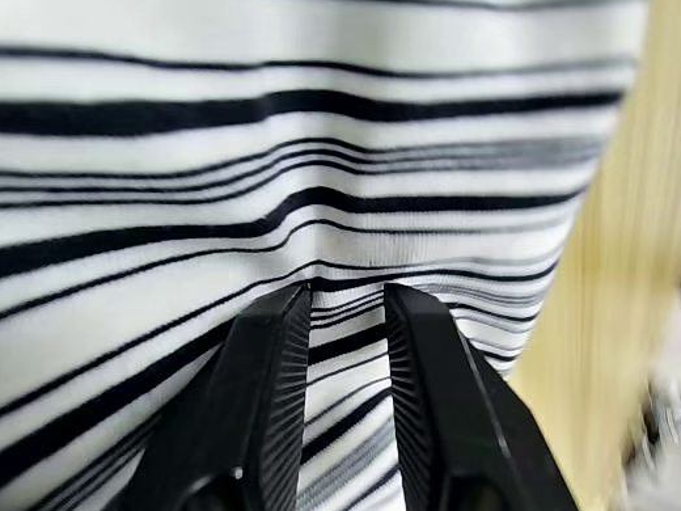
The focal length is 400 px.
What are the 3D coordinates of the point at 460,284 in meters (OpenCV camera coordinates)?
(0.035, 0.009, 0.113)

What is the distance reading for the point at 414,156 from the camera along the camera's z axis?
9.1 cm

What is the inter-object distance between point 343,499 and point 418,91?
117 millimetres

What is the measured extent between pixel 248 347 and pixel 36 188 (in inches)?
1.66

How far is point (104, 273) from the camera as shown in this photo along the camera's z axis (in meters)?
0.070

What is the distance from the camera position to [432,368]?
6.3cm

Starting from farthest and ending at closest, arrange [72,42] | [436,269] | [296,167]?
1. [436,269]
2. [296,167]
3. [72,42]

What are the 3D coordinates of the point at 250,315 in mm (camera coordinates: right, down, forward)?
(-19, 13, 84)

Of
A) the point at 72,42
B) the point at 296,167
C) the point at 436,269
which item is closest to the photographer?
the point at 72,42

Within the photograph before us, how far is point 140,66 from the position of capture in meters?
0.063

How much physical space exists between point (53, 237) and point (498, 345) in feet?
0.416

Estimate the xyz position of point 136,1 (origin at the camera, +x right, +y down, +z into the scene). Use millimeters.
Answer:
(-30, -38, 61)

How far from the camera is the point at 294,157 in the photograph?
8.3cm

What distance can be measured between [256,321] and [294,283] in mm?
17

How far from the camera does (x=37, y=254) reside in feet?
0.208

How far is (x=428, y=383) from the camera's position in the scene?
61 mm

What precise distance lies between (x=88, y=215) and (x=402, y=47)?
0.064m

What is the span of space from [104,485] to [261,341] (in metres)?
0.041

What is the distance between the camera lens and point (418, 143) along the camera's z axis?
0.090 meters

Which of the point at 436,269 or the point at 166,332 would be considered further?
the point at 436,269

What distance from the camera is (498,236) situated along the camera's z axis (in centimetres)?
10.7

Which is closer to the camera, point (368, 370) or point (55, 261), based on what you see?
point (55, 261)

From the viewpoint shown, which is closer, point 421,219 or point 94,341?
point 94,341
